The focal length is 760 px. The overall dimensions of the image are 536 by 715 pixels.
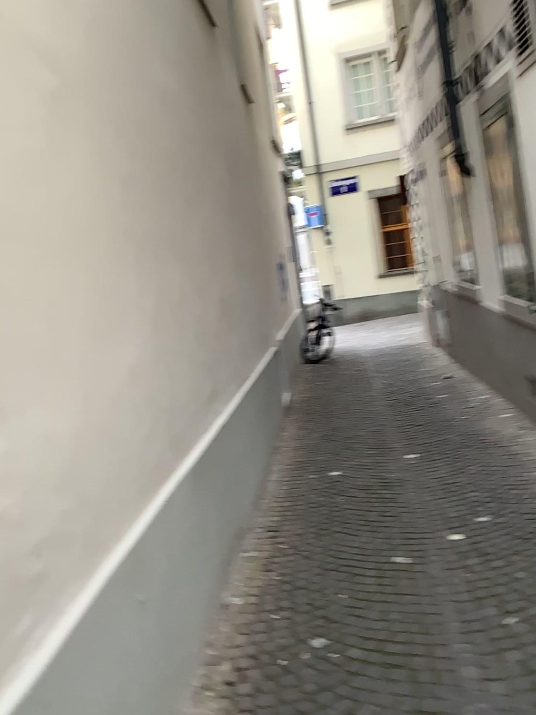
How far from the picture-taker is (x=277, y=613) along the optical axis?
132 inches

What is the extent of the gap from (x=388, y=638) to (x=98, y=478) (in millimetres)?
1465

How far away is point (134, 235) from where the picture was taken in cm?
290

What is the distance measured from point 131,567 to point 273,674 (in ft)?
2.76

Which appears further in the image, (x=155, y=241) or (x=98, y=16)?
(x=155, y=241)

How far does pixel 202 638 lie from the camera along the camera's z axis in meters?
3.10

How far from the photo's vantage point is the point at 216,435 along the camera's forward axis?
3955 mm

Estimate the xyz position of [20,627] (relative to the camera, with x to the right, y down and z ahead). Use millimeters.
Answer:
(-536, 584, 1656)

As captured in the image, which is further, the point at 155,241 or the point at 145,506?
the point at 155,241

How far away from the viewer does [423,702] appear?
2608 millimetres

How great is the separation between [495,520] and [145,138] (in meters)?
2.68

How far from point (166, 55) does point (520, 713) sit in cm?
330

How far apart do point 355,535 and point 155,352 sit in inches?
70.1

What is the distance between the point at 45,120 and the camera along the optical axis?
83.0 inches

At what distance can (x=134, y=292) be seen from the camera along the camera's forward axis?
283 centimetres

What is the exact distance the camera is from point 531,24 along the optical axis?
14.8 ft

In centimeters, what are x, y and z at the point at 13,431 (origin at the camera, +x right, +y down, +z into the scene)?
(-59, 17, 174)

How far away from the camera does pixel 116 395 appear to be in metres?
2.50

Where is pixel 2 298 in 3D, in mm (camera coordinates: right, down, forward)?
(-623, -137, 1766)

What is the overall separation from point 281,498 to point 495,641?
84.2 inches
